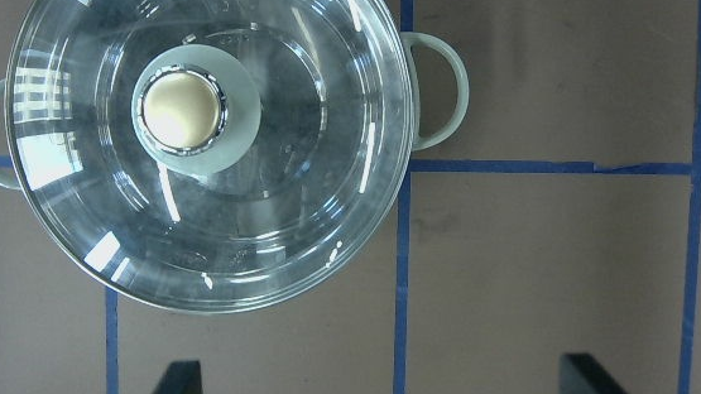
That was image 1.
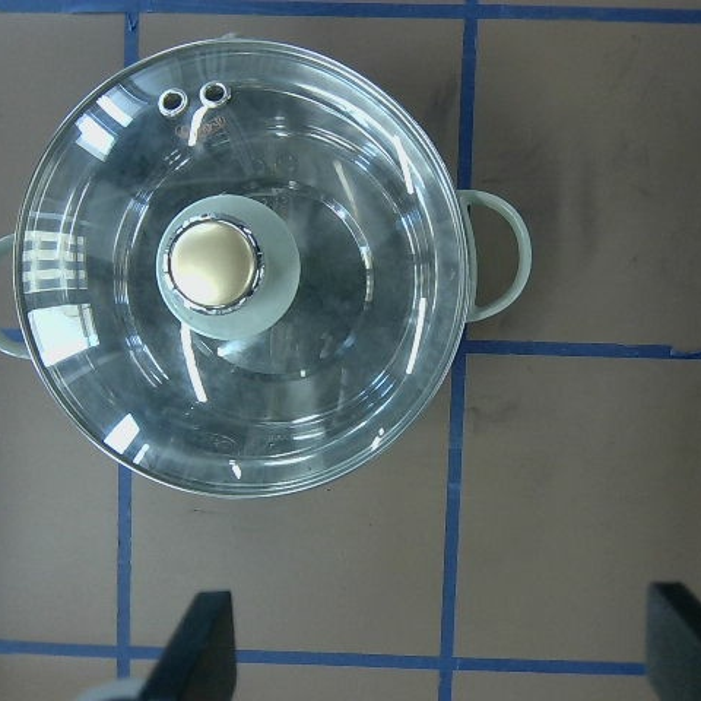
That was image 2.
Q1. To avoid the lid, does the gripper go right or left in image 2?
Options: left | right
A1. right

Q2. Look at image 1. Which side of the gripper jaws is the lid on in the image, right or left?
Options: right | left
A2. left

